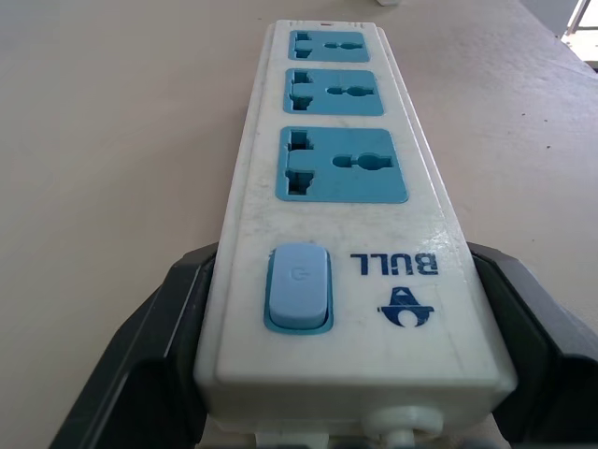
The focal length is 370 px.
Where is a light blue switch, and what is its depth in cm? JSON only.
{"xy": [300, 267], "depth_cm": 7.2}
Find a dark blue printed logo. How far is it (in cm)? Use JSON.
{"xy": [404, 299], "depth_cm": 7.1}
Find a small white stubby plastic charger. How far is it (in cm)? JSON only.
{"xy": [409, 359], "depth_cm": 6.4}
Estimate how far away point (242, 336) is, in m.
0.066
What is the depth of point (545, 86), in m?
0.195
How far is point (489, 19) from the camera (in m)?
0.262
